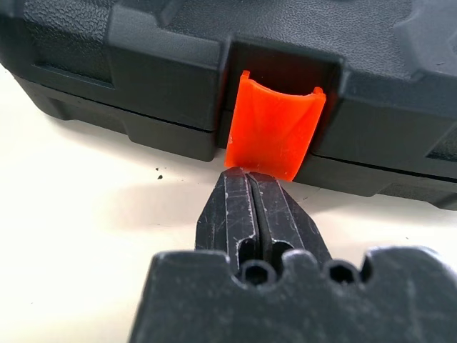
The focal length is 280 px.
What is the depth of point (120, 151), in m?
0.126
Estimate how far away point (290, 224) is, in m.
0.065
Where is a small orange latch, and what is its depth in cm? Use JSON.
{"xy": [275, 128], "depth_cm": 8.8}
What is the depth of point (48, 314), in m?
0.091
